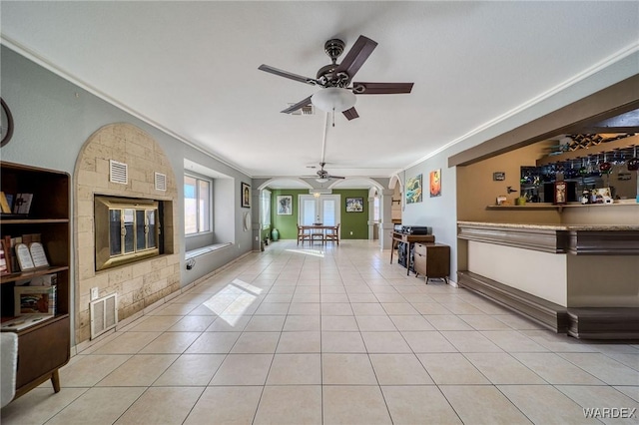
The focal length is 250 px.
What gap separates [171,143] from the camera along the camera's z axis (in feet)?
12.0

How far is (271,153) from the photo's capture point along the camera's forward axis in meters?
4.93

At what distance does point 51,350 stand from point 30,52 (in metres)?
2.11

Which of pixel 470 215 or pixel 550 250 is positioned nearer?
pixel 550 250

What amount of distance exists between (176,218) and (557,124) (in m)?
4.69

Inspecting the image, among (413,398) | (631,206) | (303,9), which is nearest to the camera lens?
(303,9)

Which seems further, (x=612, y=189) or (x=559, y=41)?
(x=612, y=189)

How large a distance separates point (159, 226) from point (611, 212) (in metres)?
6.38

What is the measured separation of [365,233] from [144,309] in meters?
9.09

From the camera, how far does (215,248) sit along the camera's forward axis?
5336 mm

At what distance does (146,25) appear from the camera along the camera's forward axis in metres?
1.56

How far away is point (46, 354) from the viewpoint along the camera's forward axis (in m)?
1.65

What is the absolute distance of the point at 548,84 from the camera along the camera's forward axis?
2.30 m

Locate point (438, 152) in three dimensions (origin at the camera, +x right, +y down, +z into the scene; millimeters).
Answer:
(2269, -1149, 4777)

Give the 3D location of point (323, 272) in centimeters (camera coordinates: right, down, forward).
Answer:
(9, 125, 521)

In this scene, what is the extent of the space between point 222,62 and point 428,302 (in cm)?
364

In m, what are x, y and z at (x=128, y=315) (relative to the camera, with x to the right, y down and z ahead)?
(-2.15, 1.16, 2.83)

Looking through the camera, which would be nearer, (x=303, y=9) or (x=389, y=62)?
(x=303, y=9)

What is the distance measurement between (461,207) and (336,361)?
3256mm

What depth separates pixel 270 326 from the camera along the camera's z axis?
274 cm

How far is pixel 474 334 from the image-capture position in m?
2.56

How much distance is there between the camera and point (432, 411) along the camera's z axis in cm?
158

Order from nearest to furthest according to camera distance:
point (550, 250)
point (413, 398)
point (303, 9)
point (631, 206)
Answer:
1. point (303, 9)
2. point (413, 398)
3. point (550, 250)
4. point (631, 206)
